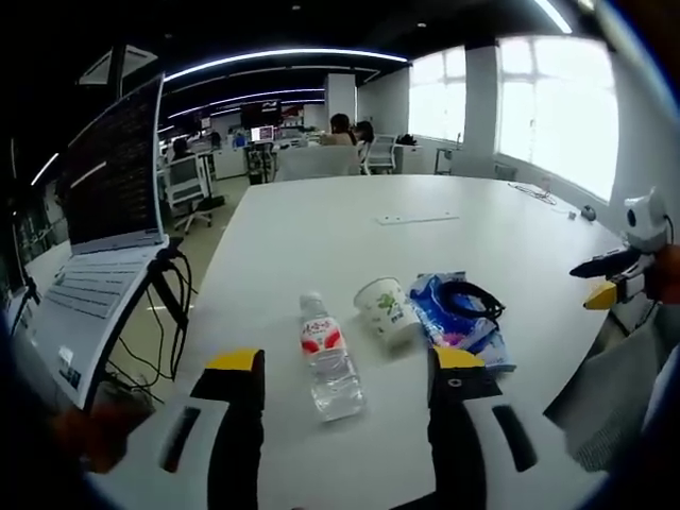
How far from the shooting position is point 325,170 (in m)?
1.190

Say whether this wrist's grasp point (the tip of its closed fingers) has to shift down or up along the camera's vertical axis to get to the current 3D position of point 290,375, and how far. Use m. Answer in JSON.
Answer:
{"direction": "down", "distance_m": 0.103}

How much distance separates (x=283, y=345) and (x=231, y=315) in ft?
0.375

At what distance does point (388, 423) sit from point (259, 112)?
11.775ft

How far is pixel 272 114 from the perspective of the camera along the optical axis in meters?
2.739

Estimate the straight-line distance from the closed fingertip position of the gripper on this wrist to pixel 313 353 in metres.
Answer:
0.116

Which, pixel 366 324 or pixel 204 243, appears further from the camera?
pixel 204 243

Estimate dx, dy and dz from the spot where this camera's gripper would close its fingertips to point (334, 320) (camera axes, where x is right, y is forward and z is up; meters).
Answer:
(-0.013, 0.141, -0.031)

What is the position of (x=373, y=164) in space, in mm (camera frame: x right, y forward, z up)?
(405, 3186, 1345)

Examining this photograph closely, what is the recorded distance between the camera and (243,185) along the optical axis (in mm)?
4146

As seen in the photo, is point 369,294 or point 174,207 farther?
point 174,207

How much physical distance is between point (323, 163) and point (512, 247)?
3.341ft

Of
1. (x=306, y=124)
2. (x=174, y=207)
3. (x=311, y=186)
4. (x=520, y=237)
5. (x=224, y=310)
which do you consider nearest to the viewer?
(x=224, y=310)

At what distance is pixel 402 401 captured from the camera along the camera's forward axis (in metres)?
0.215

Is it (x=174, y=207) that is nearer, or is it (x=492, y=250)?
(x=492, y=250)

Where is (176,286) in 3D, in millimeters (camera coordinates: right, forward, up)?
(-1512, 1566, -294)

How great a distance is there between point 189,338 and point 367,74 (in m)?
6.706

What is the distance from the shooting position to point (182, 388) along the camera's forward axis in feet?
0.655

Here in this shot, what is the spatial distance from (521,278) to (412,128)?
458.9 cm

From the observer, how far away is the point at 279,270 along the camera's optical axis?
0.435 meters

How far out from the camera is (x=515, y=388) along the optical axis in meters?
0.196

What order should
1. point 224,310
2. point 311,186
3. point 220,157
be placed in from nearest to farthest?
point 224,310 → point 311,186 → point 220,157

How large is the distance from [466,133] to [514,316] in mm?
3327

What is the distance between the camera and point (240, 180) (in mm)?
4547

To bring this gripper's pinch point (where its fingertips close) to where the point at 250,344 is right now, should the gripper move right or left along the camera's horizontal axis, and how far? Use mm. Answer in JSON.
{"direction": "left", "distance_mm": 135}

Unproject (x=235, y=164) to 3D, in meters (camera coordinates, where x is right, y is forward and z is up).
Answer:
(-2.635, 4.554, 2.113)

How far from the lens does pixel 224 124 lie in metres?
4.635
